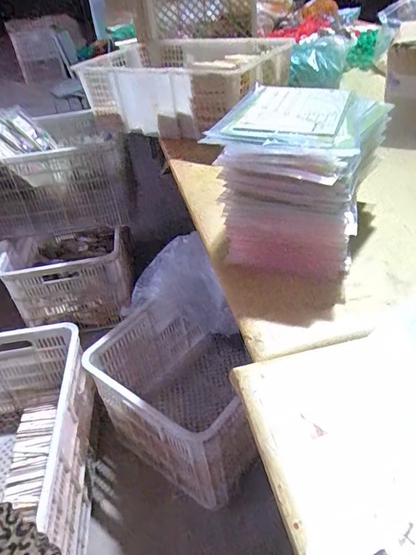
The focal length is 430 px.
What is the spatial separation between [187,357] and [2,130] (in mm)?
1052

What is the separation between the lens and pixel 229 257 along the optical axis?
0.624 m

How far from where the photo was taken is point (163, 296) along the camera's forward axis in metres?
1.278

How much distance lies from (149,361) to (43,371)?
12.49 inches

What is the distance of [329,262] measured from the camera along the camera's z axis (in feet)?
1.877

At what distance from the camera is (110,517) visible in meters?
1.112

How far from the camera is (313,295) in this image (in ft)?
1.950

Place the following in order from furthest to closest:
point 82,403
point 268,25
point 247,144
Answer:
point 268,25 > point 82,403 > point 247,144

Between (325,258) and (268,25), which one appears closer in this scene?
(325,258)

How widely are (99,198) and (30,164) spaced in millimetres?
253

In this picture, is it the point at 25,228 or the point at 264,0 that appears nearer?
the point at 25,228

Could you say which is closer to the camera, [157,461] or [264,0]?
[157,461]

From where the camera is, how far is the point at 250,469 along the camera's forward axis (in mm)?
1079

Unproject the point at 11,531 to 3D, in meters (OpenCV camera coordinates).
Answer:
(-0.137, 0.177, 0.300)

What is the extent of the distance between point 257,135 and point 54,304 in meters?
1.209

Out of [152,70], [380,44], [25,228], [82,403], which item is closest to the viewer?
[152,70]

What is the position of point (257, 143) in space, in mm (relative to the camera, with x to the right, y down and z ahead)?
(61, -165, 527)

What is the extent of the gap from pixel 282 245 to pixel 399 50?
585mm

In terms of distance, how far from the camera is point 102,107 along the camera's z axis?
1179 mm

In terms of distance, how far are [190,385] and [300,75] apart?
1.020 m

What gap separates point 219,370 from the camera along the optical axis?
1408 millimetres

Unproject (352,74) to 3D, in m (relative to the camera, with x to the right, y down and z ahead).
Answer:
(0.479, -0.672, 1.419)

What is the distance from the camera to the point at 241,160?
1.741 feet
